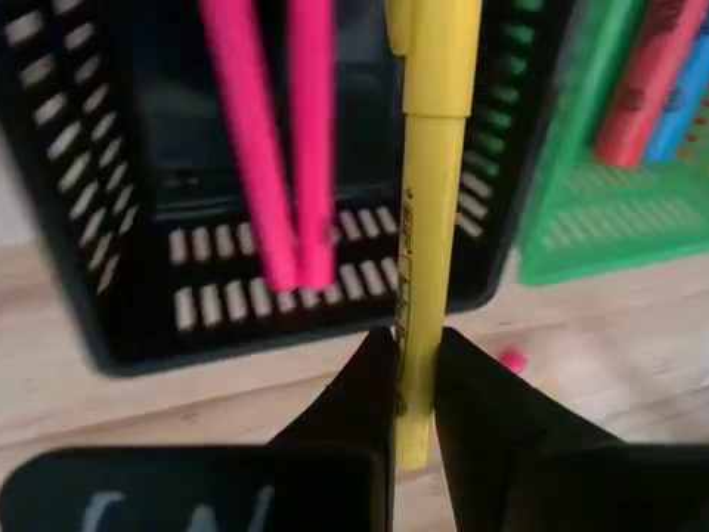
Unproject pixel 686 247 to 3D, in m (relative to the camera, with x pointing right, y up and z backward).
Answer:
(0.120, 0.007, -0.167)

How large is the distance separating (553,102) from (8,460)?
0.24 meters

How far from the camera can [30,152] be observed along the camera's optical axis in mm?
86

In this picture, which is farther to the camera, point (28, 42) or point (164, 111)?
point (164, 111)

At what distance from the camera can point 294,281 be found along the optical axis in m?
0.14

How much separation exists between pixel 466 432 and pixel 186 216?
0.377ft

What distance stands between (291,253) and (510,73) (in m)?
0.07

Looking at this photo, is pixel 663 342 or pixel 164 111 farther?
pixel 663 342

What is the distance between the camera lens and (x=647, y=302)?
0.30 metres

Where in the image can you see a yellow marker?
(424, 222)

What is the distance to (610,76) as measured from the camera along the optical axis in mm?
172

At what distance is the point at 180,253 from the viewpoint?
0.14 metres

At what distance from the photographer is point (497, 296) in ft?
0.79

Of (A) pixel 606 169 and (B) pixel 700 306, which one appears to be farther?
(B) pixel 700 306

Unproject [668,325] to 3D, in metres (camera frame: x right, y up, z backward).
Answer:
(0.223, -0.042, -0.328)

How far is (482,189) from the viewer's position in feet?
0.45

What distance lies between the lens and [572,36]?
0.339ft

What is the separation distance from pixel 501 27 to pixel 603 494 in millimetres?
111
